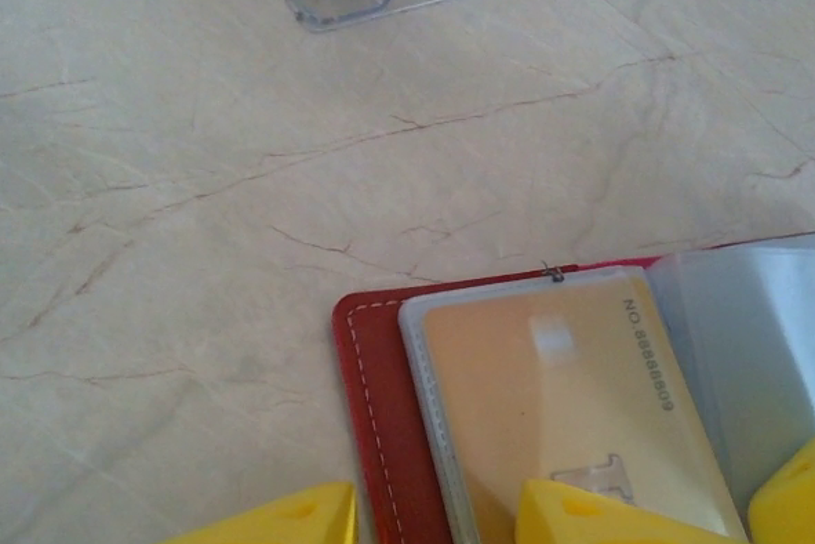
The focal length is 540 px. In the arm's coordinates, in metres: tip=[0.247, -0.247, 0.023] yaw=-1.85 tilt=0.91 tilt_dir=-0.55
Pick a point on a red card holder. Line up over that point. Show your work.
Red card holder: pixel (371, 428)
Going straight down, the gripper lands at: (430, 513)
Offset right in the image ≈ -0.010 m
Offset up in the image ≈ 0.015 m
Image right, in the arm's axes = (cos(yaw), sin(yaw)) = (cos(-1.85), sin(-1.85)) = (-0.276, -0.961)
Image up, in the arm's axes = (-sin(yaw), cos(yaw)) = (0.961, -0.276)
Move = offset right × image right + offset up × image up = -0.010 × (-0.276, -0.961) + 0.015 × (0.961, -0.276) = (0.017, 0.005) m
Goal = tip + move = (0.247, -0.247) + (0.017, 0.005) = (0.264, -0.242) m
Distance to move = √(0.017² + 0.005²) = 0.018 m
Lined up to begin with (within 0.02 m)? 0.018 < 0.02, so yes
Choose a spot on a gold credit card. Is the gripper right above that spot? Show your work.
Gold credit card: pixel (581, 388)
Going straight down, the gripper lands at: (430, 513)
Offset right in the image ≈ 0.029 m
Offset up in the image ≈ 0.023 m
Image right, in the arm's axes = (cos(yaw), sin(yaw)) = (cos(-1.85), sin(-1.85)) = (-0.276, -0.961)
Image up, in the arm's axes = (-sin(yaw), cos(yaw)) = (0.961, -0.276)
Move = offset right × image right + offset up × image up = 0.029 × (-0.276, -0.961) + 0.023 × (0.961, -0.276) = (0.014, -0.034) m
Goal = tip + move = (0.247, -0.247) + (0.014, -0.034) = (0.261, -0.281) m
Distance to move = √(0.014² + (-0.034)²) = 0.037 m
Lined up (within 0.02 m)? 0.037 ≥ 0.02, so no
